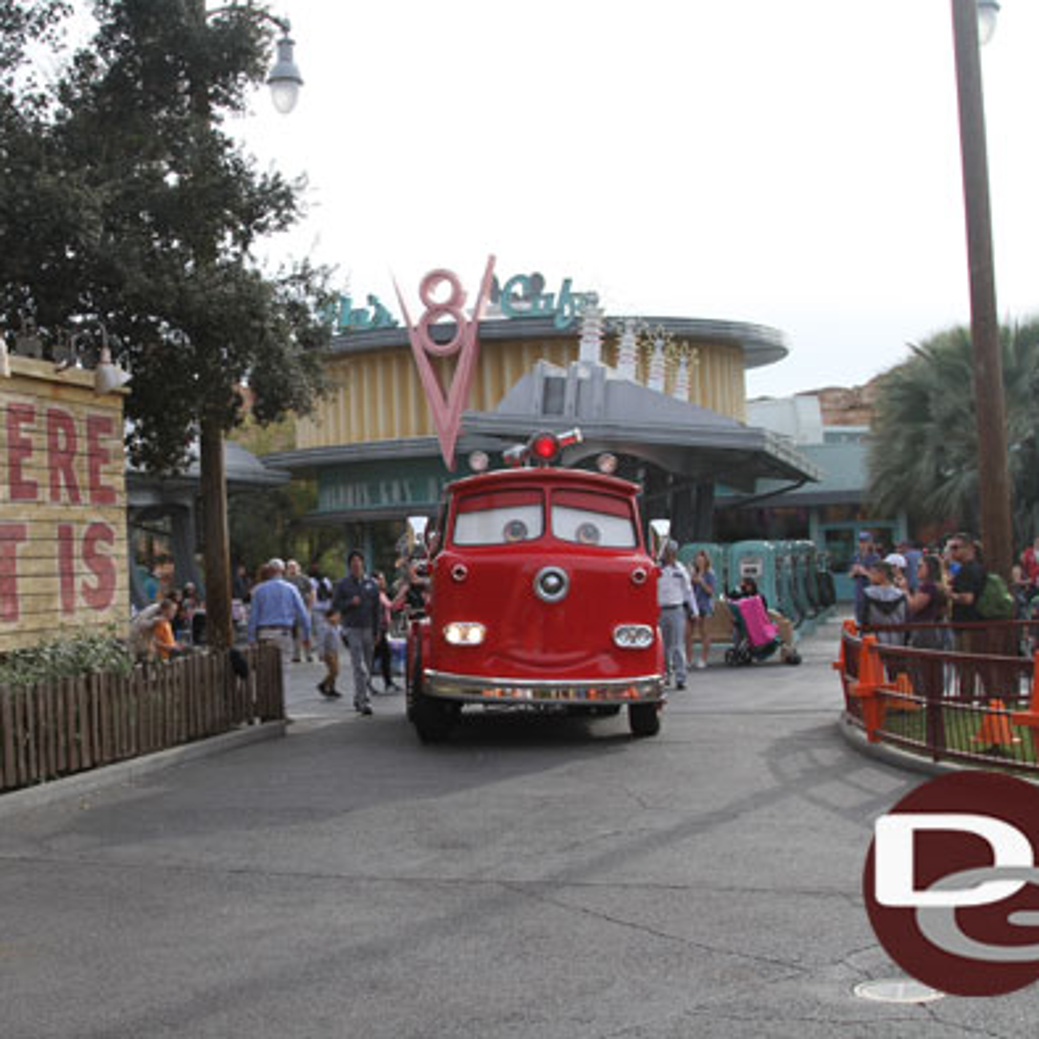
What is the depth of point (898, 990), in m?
5.715
